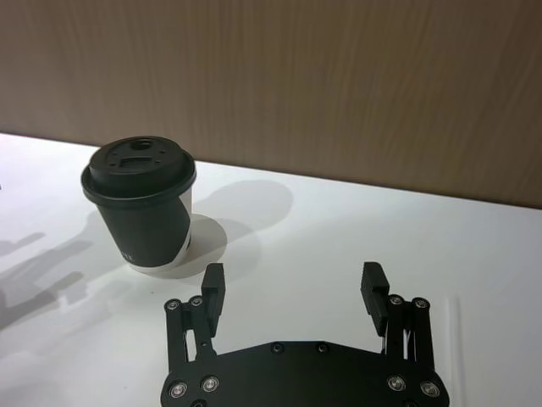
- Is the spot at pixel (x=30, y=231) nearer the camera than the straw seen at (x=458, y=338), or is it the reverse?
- the straw seen at (x=458, y=338)
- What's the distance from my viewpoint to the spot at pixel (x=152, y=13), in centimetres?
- 38.1 centimetres
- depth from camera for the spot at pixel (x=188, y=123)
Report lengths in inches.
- 17.8 inches
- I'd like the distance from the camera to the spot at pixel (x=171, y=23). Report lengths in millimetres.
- 381 millimetres
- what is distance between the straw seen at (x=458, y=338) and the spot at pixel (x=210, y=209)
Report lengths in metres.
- 0.283 metres
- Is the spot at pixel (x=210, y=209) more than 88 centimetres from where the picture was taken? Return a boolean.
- false
